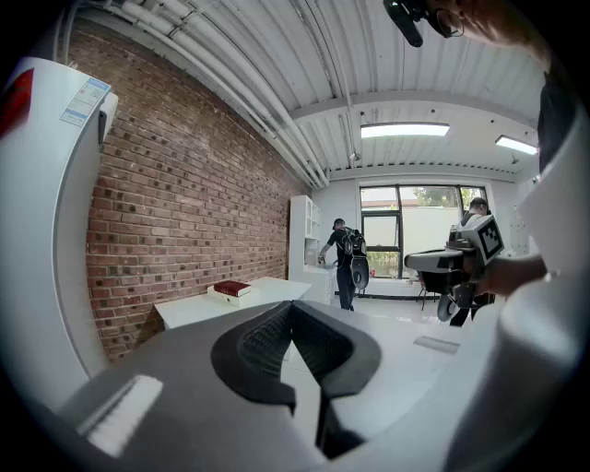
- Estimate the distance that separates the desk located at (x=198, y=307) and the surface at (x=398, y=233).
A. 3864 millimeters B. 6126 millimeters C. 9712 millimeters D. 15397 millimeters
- A
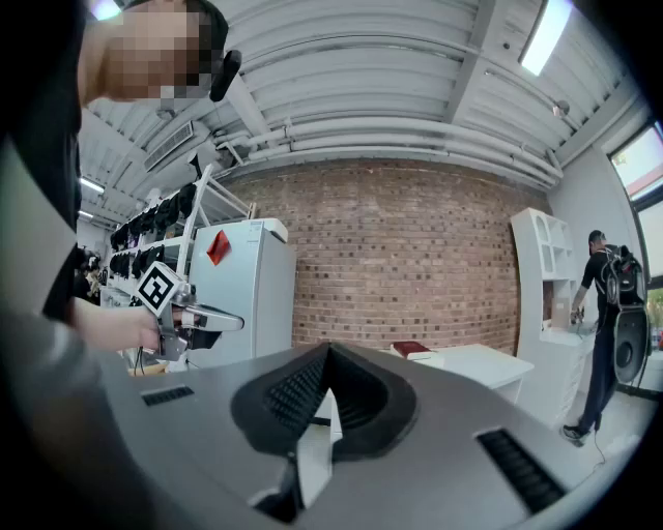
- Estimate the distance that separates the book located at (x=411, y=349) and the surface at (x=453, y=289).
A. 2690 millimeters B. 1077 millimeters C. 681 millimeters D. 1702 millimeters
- C
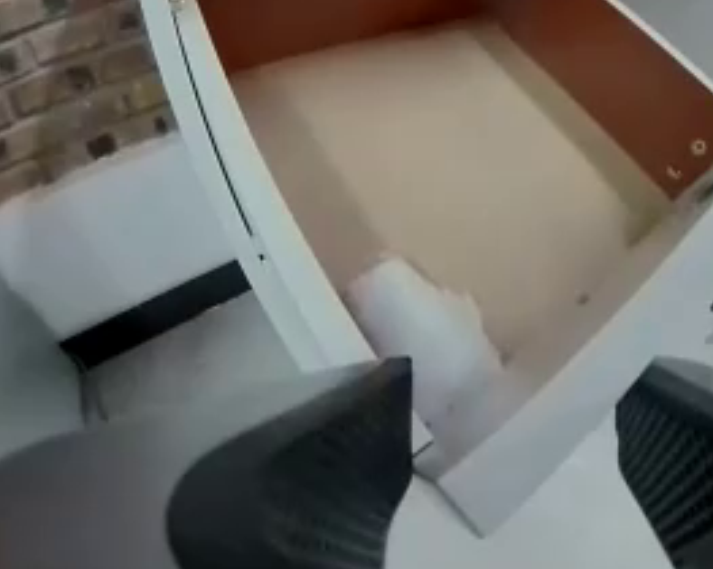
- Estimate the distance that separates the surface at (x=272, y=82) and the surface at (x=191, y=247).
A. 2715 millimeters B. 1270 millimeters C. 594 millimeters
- C
